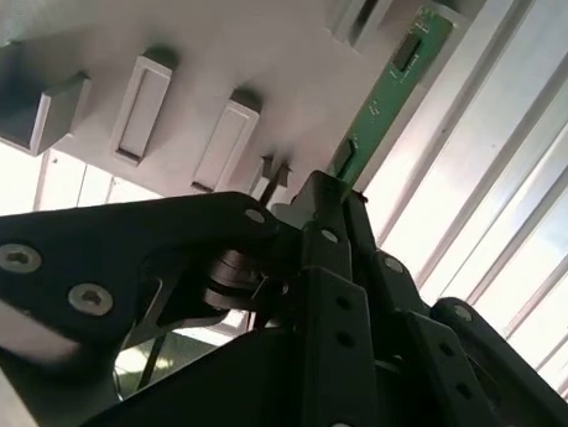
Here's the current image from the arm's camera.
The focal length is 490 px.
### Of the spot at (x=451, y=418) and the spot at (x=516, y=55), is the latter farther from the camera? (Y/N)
Y

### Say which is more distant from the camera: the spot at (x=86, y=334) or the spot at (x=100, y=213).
spot at (x=100, y=213)

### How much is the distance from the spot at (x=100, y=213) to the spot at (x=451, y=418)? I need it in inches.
2.8

